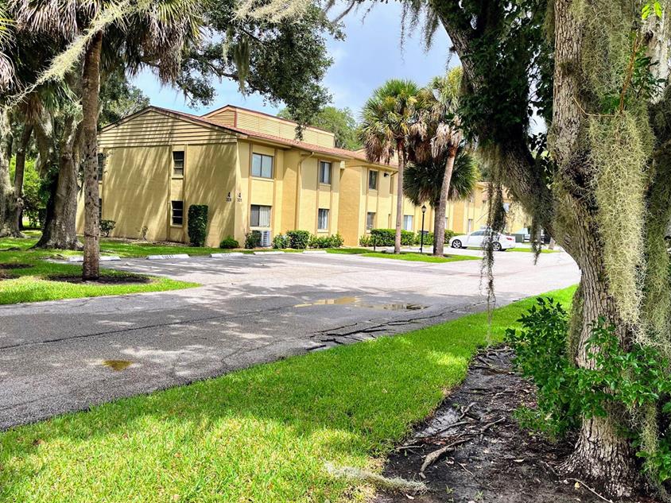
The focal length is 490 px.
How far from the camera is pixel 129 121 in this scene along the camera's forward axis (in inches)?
1035

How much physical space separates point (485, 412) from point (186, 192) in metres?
22.5

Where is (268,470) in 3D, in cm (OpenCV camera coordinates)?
(-40, 130, 294)

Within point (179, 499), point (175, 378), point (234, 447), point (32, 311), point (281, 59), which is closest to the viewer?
point (179, 499)

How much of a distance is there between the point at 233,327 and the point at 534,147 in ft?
16.4

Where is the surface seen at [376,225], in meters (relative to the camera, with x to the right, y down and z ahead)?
(2.80, -1.82, 34.03)

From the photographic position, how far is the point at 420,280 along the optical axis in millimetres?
14819

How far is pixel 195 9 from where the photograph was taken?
10.4 metres

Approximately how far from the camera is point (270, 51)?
47.4ft

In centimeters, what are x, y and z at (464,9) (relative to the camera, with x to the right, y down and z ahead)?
(100, -189, 383)

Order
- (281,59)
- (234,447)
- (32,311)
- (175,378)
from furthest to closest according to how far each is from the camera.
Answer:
(281,59)
(32,311)
(175,378)
(234,447)

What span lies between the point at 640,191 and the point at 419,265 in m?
18.1

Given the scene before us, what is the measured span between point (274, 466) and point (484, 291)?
1076 centimetres

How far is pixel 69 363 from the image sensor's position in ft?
16.6

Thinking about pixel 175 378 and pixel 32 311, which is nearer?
pixel 175 378

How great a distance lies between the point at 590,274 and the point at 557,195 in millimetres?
504

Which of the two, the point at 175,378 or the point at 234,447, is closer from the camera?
the point at 234,447

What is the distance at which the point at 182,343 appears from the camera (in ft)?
20.0

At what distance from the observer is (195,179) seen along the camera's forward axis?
2420cm

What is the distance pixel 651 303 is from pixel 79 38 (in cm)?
960

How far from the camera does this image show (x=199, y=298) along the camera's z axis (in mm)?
9573

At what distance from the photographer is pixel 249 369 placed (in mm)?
5003

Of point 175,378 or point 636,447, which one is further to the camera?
point 175,378
